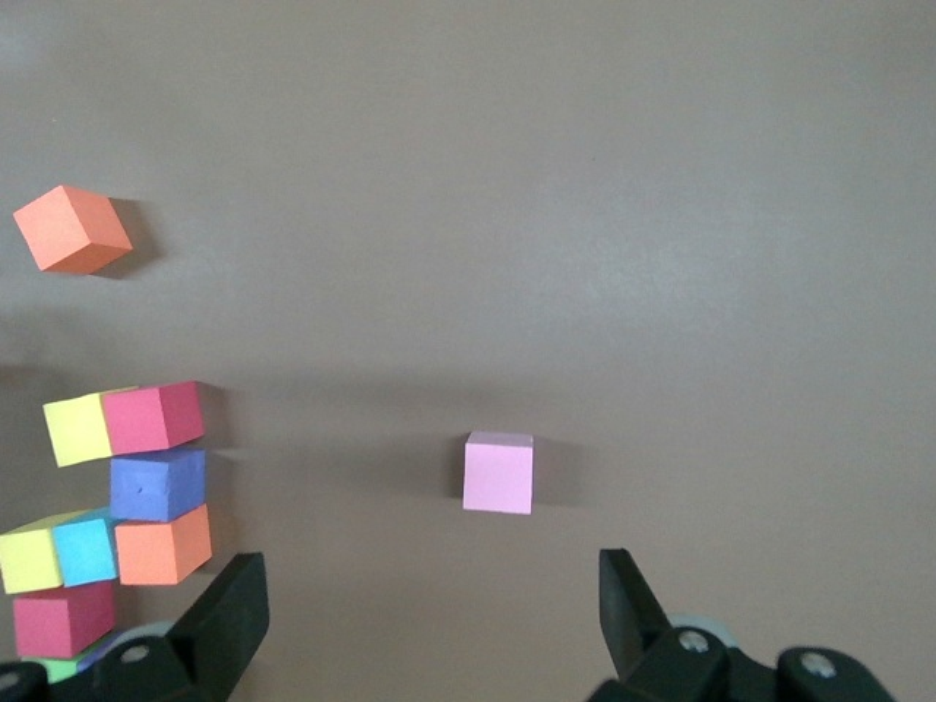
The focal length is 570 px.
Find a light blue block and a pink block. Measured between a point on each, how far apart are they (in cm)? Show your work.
Light blue block: pixel (85, 549), depth ≈ 55.0 cm
Pink block: pixel (499, 459), depth ≈ 49.5 cm
Offset across the image ≈ 41.6 cm
Depth offset = 55.0 - 49.5 = 5.5 cm
Distance = √(offset across the image² + depth offset²) = √(41.6² + 5.5²) = 42.0 cm
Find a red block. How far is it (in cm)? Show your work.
Position in the image: (157, 417)
Edge pixels: (148, 388), (159, 449)
Apparent size = √((159 - 148)² + (449 - 388)²) = 62 px
Physical size ≈ 5.8 cm
Depth = focal length × physical size / apparent size = 570 × 5.8 / 62 = 53.3 cm
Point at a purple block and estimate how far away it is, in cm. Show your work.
Position in the image: (157, 486)
Edge pixels: (157, 452), (157, 521)
Apparent size = 521 - 452 = 69 px
Physical size ≈ 6.5 cm
Depth = focal length × physical size / apparent size = 570 × 6.5 / 69 = 53.7 cm
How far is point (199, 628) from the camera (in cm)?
11.4
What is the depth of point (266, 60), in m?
0.559
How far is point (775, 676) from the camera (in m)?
0.099
